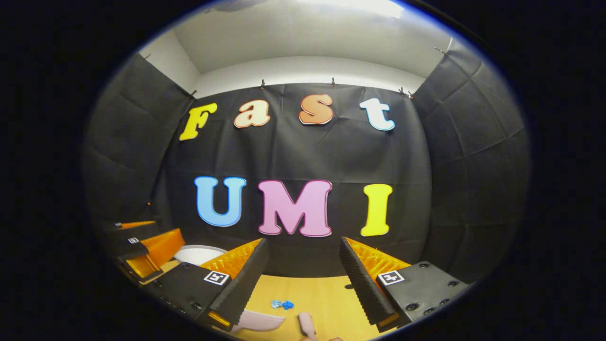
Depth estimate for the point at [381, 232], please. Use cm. about 64.3cm
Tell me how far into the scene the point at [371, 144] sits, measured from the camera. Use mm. about 776mm
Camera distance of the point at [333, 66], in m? about 1.099m
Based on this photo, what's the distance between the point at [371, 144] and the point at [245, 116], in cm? about 79.5cm
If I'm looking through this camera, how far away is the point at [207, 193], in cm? about 70.3cm
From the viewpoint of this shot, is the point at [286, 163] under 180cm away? yes
